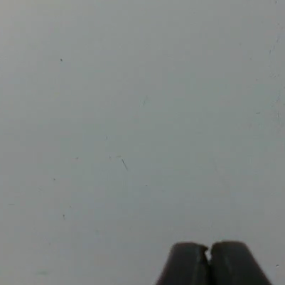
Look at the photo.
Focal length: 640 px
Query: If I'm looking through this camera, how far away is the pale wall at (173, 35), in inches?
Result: About 26.0 inches.
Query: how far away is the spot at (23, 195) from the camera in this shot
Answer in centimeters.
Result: I'd estimate 81.3 centimeters.
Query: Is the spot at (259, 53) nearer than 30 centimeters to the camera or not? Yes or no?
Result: no
